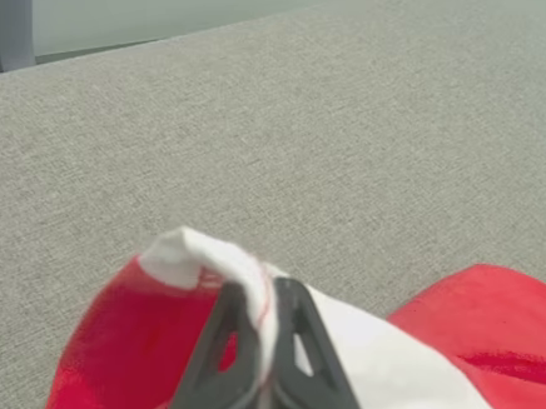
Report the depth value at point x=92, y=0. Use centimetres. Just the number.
73.3

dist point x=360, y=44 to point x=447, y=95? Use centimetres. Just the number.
7.5

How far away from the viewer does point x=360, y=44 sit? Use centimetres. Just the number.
47.4

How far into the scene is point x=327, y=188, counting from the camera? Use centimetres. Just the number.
35.4

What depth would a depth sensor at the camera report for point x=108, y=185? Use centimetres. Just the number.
30.3

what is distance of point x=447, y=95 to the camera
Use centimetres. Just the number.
46.5

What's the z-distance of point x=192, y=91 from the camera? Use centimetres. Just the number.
37.6

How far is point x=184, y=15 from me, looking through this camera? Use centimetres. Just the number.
84.6

